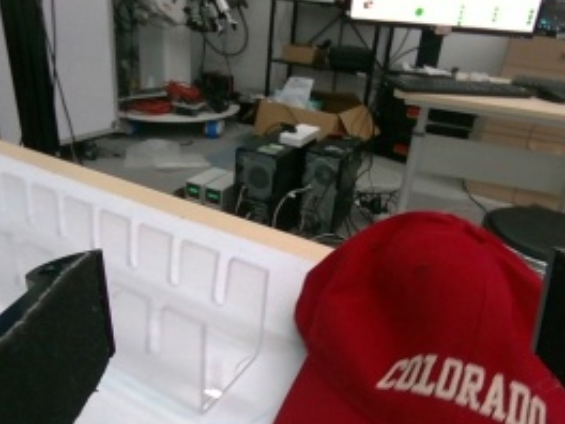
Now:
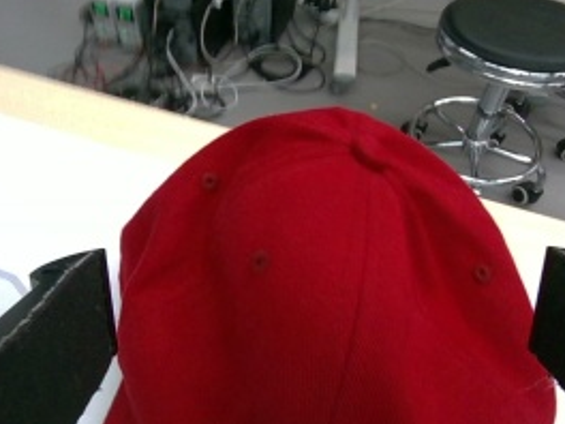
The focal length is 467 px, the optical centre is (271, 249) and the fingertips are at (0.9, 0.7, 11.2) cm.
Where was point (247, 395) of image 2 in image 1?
[417, 332]
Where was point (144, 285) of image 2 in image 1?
[334, 293]
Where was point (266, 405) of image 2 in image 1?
[432, 333]
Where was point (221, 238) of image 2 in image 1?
[390, 265]
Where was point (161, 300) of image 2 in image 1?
[345, 302]
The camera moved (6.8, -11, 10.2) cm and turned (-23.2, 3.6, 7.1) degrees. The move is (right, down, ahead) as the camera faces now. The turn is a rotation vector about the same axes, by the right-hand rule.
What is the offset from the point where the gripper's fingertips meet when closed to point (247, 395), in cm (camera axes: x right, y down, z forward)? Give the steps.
Match in image 1: (417, 332)
Lens distortion: small
With the camera's turn undone = (417, 332) rotated by (23.2, -3.6, -7.1) degrees = (385, 124)
Disparity in y = 124 - 395 = -271 px
Pixels from centre = 124 - 249 = -125 px
Depth = (focal length · move down - pixels from centre · move ahead) / disparity = (467 · (-11) - (-125) · 10.2) / (-271) = (-5137 - (-1275)) / (-271) = -3862 / (-271) = 14.3 cm
Right of the camera = (x - centre x) · depth / focal length = (247 - 271) · 14.3 / 467 = -0.7 cm
Down from the camera = (y - centre y) · depth / focal length = (395 - 249) · 14.3 / 467 = 4.5 cm
Offset = (right, down, depth) - fingertips = (-0.7, 4.5, 14.3) - (0.9, 0.7, 11.2) = (-1.6, 3.8, 3.1) cm
If I closed now, would that point be between the fingertips? no
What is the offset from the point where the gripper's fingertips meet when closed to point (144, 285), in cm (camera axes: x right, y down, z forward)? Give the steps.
Match in image 1: (334, 293)
Lens distortion: small
With the camera's turn undone = (334, 293) rotated by (23.2, -3.6, -7.1) degrees = (299, 93)
Disparity in y = 93 - 285 = -192 px
Pixels from centre = 93 - 249 = -156 px
Depth = (focal length · move down - pixels from centre · move ahead) / disparity = (467 · (-11) - (-156) · 10.2) / (-192) = (-5137 - (-1591.2)) / (-192) = -3545.8 / (-192) = 18.5 cm
Right of the camera = (x - centre x) · depth / focal length = (144 - 271) · 18.5 / 467 = -5.0 cm
Down from the camera = (y - centre y) · depth / focal length = (285 - 249) · 18.5 / 467 = 1.4 cm
Offset = (right, down, depth) - fingertips = (-5.0, 1.4, 18.5) - (0.9, 0.7, 11.2) = (-5.9, 0.7, 7.3) cm
If I closed now, would that point be between the fingertips? no
